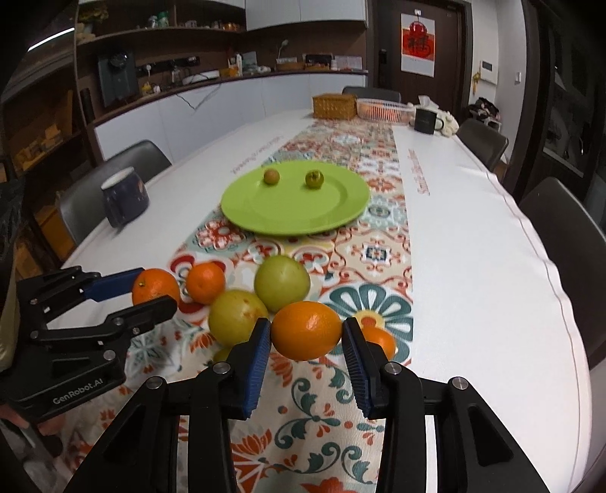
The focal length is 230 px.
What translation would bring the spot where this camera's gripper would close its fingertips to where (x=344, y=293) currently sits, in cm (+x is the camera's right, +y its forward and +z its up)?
(3.5, 9.1, 0.5)

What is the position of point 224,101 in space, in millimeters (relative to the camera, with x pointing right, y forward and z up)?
(-557, 1236, 1073)

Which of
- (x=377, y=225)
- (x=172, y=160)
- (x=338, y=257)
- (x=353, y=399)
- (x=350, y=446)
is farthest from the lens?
(x=172, y=160)

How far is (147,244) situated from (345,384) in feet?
1.058

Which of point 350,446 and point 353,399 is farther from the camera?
point 353,399

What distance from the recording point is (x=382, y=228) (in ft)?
0.957

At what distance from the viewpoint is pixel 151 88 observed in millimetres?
905

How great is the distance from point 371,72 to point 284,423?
237.8 cm

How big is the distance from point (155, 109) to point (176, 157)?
0.318m

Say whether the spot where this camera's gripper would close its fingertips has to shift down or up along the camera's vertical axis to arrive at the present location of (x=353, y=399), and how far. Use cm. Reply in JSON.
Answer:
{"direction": "down", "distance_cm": 6.7}

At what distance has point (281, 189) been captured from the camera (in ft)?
1.190

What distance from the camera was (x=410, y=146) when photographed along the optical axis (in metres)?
0.557

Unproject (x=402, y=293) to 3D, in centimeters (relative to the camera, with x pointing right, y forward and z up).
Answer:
(9.5, 21.8, -3.2)

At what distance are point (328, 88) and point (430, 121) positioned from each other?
1.279 metres

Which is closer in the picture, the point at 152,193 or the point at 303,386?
the point at 303,386

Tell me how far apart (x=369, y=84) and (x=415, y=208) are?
1.957 metres

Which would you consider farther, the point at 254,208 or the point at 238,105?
the point at 238,105

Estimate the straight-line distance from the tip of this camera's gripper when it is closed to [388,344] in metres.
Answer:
0.067

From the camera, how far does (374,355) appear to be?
0.270 feet

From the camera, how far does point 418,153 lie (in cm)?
52.1

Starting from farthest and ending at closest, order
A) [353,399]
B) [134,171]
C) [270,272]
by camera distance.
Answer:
1. [134,171]
2. [270,272]
3. [353,399]

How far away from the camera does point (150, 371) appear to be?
16.2cm

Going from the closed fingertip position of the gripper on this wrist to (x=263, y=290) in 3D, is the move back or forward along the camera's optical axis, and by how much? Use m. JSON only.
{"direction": "forward", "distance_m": 0.055}

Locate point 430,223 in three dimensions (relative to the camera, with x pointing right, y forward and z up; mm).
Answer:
(177, 299, 54)

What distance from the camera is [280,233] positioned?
0.846 ft

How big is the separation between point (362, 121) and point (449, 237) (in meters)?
0.714

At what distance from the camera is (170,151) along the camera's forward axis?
0.988m
